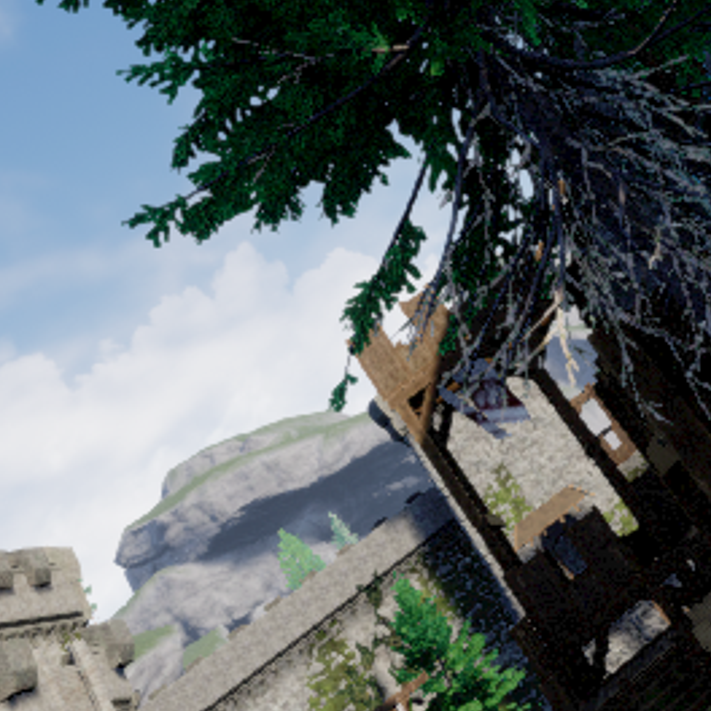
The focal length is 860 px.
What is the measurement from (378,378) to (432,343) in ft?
6.12

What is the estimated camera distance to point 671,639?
18.6 meters

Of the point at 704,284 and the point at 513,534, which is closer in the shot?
the point at 704,284

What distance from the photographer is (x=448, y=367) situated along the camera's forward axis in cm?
2586

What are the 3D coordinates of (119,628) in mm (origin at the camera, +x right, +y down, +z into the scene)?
(-9536, 11269, 43718)

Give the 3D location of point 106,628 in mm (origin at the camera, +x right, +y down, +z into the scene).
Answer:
(-9972, 11098, 43220)

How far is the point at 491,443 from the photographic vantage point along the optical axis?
59027 mm

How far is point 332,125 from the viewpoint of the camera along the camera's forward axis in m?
6.62

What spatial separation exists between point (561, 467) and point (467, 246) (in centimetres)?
5327

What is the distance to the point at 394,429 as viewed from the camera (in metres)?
60.5

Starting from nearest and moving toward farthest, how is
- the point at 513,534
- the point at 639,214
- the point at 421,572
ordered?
the point at 639,214 → the point at 513,534 → the point at 421,572

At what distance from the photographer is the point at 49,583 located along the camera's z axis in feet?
162

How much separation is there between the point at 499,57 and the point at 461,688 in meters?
38.2

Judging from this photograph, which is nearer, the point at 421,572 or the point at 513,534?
the point at 513,534

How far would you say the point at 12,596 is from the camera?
4662cm

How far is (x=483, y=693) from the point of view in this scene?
1613 inches

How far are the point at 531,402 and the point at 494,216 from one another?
53.5 metres

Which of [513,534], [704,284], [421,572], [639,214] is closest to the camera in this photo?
[704,284]

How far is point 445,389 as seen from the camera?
26674 mm

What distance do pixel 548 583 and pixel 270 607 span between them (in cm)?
4663

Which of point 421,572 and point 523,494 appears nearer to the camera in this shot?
point 523,494

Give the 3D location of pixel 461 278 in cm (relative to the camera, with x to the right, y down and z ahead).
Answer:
(93, -67, 725)

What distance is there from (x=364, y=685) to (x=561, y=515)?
16.6 m
